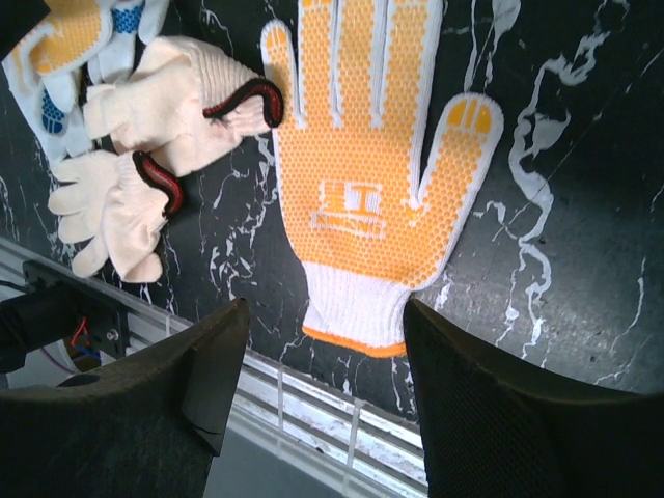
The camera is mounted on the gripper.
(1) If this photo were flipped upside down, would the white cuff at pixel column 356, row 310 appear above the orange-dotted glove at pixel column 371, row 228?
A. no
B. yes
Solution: B.
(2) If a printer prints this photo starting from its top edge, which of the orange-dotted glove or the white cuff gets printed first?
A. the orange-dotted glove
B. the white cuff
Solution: A.
